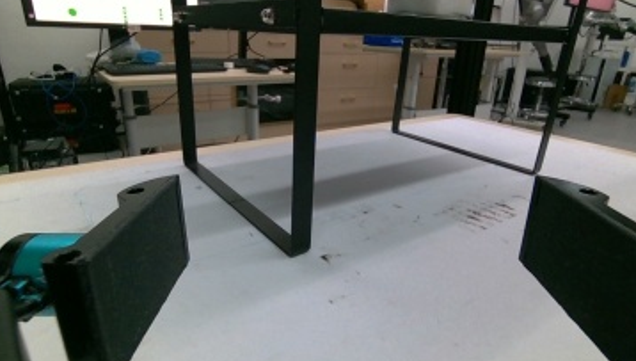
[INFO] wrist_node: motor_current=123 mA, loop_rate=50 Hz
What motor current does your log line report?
The log line reports a motor current of 123 mA.
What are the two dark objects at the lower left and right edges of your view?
Your gripper's black fingers
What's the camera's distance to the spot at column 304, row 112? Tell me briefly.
Close to 0.216 m.
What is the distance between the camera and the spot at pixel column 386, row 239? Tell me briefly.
0.276 m.
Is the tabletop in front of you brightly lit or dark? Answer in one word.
Bright
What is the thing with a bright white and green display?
A computer monitor
